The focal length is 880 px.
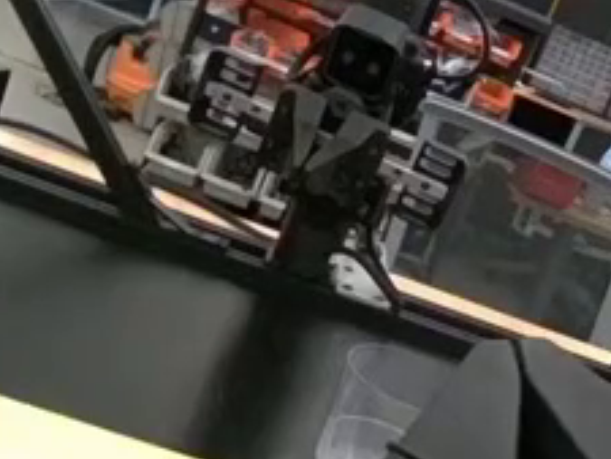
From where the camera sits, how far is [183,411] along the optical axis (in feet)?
1.710

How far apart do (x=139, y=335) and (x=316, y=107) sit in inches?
7.48

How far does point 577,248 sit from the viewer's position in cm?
146.7

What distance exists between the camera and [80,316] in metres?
0.592

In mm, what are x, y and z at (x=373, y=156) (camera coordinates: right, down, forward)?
(46, -47, 568)

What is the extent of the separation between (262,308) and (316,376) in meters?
0.101

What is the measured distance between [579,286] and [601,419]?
57.87 inches

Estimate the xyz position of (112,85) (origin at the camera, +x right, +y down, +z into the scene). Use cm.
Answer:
(-75.3, -57.6, 364.5)

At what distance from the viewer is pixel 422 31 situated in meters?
0.594

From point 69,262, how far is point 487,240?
37.99 inches

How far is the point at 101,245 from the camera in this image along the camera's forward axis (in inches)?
28.39

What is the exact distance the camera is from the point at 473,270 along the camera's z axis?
4.971 feet

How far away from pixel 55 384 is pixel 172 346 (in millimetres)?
104

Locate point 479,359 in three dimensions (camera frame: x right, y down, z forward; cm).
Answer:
(1.9, 1.4, 9.5)

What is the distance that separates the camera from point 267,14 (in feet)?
7.783

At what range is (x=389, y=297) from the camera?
76.4 centimetres

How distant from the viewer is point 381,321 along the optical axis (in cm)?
74.7

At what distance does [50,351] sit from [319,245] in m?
0.278
